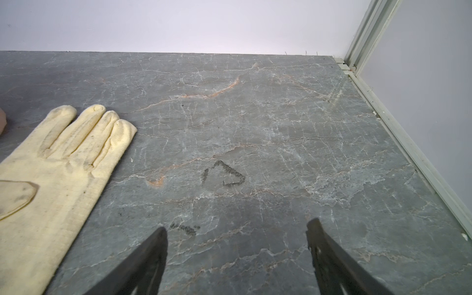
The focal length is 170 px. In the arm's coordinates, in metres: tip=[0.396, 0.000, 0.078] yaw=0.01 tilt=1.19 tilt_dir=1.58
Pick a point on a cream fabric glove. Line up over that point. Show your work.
Cream fabric glove: pixel (56, 171)
Going straight down, the gripper lands at: (238, 257)
Gap right in the picture ≈ -0.198 m
Gap up in the picture ≈ 0.075 m
Picture right, in the arm's axes = (cos(yaw), sin(yaw)) = (cos(0.01), sin(0.01)) = (1.000, 0.010)
Picture up, in the arm's axes = (-sin(yaw), cos(yaw)) = (-0.010, 1.000)
Move = gap right * picture right + gap up * picture up = -0.198 * (1.000, 0.010) + 0.075 * (-0.010, 1.000) = (-0.199, 0.073) m
Target = tip + move = (0.396, 0.000) + (-0.199, 0.073) = (0.197, 0.073) m
Distance to move = sqrt((-0.199)^2 + 0.073^2) = 0.212 m
Lined up before moving (within 0.02 m)? 0.212 >= 0.02, so no
